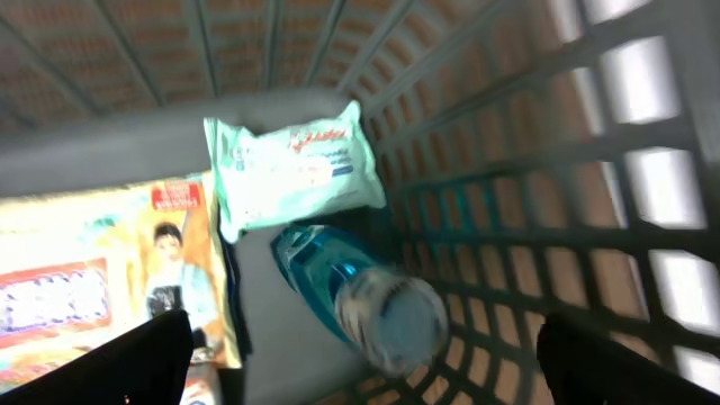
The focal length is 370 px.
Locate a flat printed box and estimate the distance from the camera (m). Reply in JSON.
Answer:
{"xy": [101, 280], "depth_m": 0.214}

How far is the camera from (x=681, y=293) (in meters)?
0.120

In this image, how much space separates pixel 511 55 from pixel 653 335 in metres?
0.121

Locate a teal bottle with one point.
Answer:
(360,298)

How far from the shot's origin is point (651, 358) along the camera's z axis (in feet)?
0.439

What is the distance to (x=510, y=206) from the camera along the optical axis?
17.8cm

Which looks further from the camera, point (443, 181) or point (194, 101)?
point (194, 101)

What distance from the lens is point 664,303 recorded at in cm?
12.5

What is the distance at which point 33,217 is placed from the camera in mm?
210

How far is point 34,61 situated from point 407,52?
0.599 ft

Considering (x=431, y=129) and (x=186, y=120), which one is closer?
(x=431, y=129)

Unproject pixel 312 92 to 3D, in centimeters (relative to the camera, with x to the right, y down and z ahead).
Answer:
(-3.8, -8.4, 27.8)

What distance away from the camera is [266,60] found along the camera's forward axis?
224 millimetres

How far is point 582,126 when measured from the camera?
135 mm

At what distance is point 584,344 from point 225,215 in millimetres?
221

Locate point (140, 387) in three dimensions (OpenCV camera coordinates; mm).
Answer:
(-50, 41, 81)

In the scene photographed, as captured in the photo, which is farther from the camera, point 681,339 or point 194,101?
point 194,101

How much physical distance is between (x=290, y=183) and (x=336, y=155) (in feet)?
0.124

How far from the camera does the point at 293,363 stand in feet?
0.887
